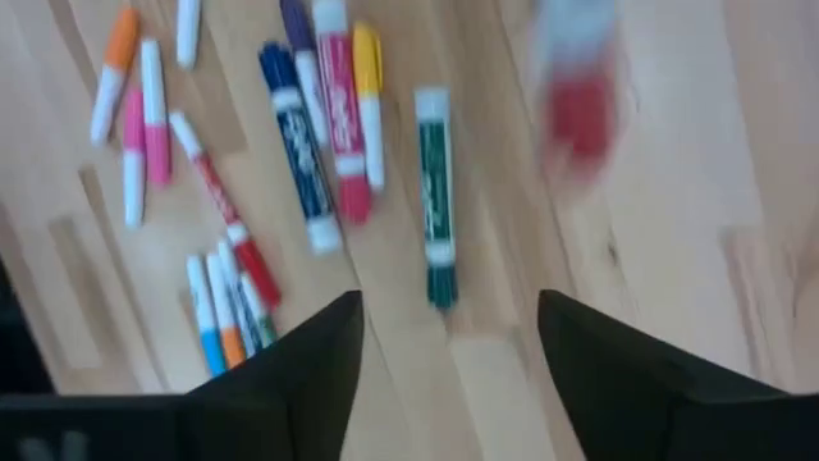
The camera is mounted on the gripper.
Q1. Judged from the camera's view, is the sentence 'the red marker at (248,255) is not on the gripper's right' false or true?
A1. true

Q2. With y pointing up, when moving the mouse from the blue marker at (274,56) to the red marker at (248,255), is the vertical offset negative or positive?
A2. negative

